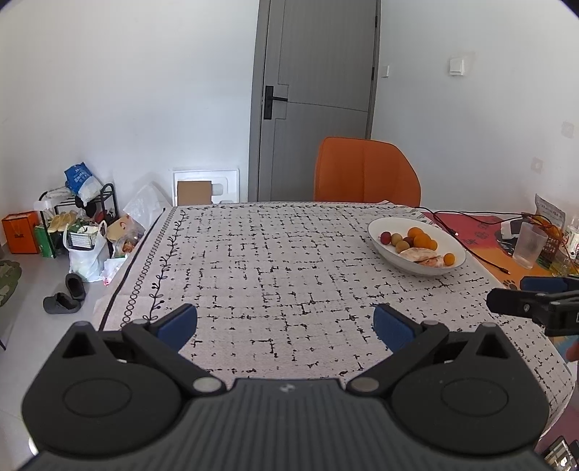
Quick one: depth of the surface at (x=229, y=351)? 0.27 metres.
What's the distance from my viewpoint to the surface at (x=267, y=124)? 1.69 metres.
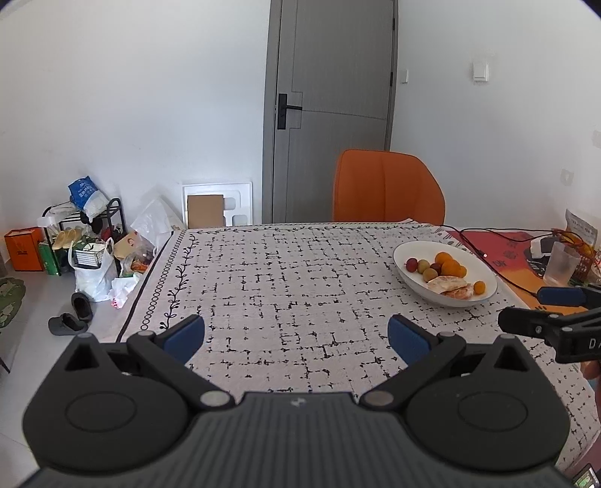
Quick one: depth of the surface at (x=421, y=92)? 1.36 metres.
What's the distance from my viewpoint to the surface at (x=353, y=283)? 0.45 metres.
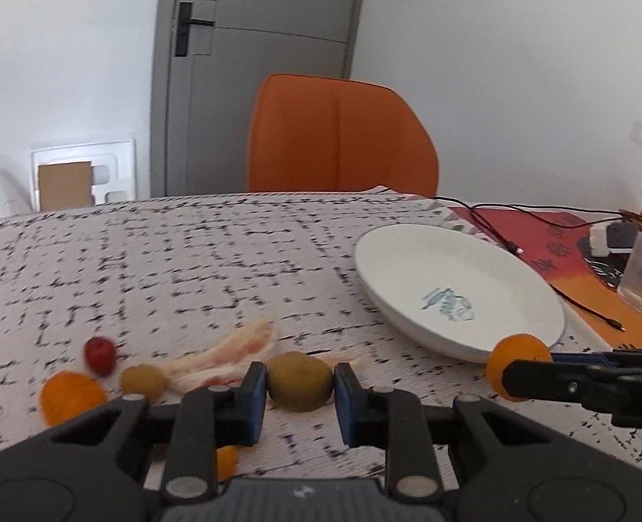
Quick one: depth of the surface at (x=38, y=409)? 0.18 metres.
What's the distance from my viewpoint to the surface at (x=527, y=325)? 0.32 metres.
